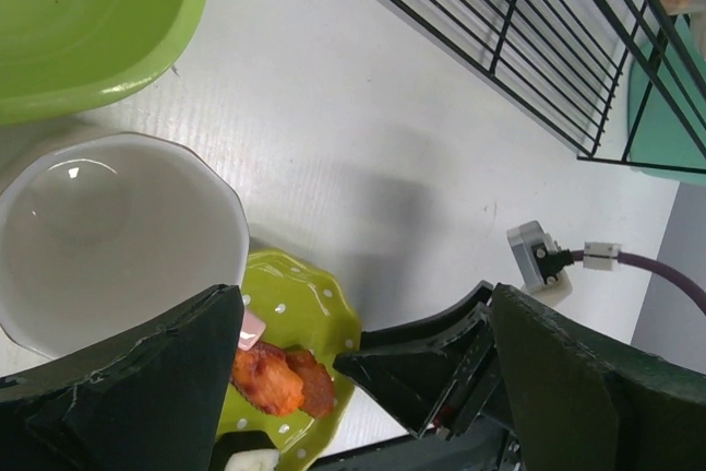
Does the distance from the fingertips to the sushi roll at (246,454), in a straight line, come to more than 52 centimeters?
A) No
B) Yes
A)
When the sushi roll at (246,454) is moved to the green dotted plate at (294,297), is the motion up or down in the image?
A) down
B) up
B)
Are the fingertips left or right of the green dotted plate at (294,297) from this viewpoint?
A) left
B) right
B)
